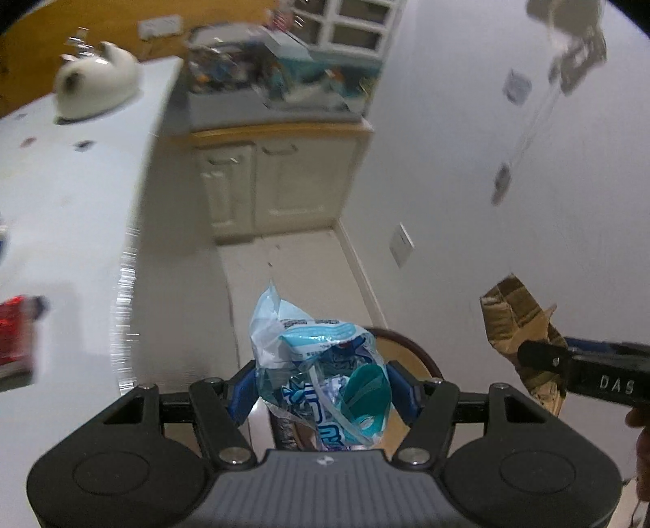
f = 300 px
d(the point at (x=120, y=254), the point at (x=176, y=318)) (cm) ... 12.1
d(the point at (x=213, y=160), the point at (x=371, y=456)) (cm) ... 90.5
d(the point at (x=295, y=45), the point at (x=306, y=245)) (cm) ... 76.6
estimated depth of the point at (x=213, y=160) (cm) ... 78.2
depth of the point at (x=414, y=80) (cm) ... 60.8
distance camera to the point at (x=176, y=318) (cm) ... 30.6
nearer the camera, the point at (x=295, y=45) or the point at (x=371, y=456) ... point at (x=371, y=456)
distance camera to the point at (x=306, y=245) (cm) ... 120.8
